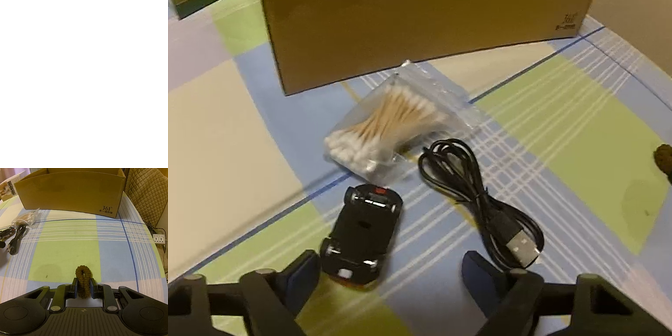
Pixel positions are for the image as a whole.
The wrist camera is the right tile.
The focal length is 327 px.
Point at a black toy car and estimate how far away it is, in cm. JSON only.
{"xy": [361, 233], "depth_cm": 16.3}
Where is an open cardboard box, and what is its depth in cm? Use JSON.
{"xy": [421, 0], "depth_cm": 21.3}
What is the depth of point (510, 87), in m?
0.262
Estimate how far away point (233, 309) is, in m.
0.086
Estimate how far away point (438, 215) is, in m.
0.194
